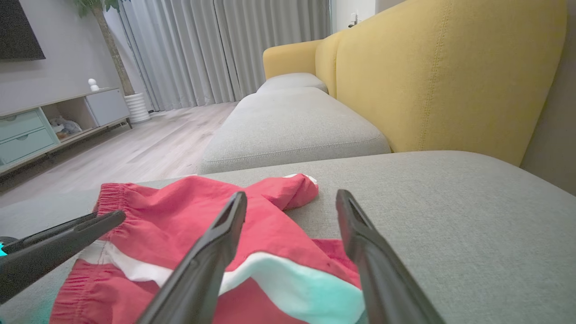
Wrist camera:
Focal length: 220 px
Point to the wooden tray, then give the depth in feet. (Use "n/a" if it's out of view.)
n/a
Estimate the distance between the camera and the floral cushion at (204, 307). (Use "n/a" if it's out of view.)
n/a
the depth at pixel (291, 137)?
~2.1 ft.
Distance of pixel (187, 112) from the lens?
~10.3 ft.
